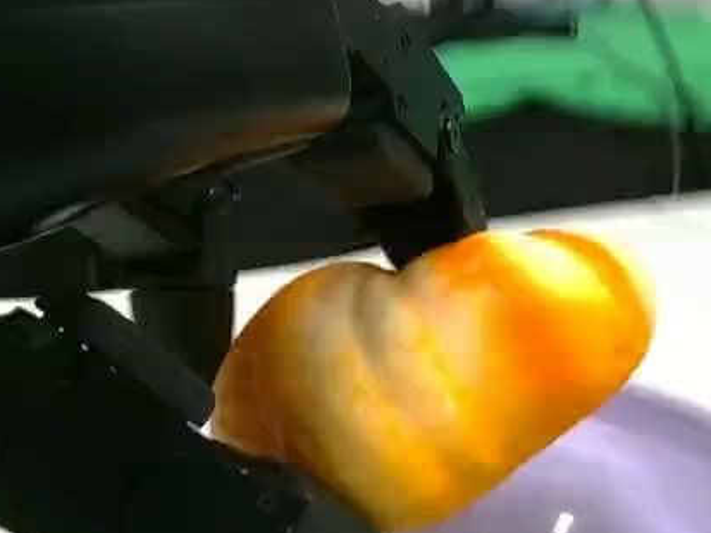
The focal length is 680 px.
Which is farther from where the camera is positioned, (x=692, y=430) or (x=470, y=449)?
(x=692, y=430)

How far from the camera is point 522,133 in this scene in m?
0.501

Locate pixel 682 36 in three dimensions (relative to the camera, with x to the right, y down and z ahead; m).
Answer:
(0.349, -0.246, 0.728)

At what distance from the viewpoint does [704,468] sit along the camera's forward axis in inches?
8.68

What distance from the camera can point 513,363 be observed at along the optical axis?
115mm

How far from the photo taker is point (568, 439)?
24.7 centimetres

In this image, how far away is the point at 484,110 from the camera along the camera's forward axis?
1.618 ft

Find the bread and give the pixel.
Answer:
(439, 377)

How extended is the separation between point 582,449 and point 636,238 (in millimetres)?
261

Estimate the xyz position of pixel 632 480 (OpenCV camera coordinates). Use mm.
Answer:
(96, 74, 229)

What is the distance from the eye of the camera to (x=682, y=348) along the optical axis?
32.5 cm

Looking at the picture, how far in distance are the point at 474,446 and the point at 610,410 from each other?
15.5 cm

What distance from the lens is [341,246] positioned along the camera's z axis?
48.4 centimetres

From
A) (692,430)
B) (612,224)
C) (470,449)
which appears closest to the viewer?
(470,449)

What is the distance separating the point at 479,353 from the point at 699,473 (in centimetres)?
15.2

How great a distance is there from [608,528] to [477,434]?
5.25 inches

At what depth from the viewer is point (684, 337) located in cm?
33.4

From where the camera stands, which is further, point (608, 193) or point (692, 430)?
point (608, 193)
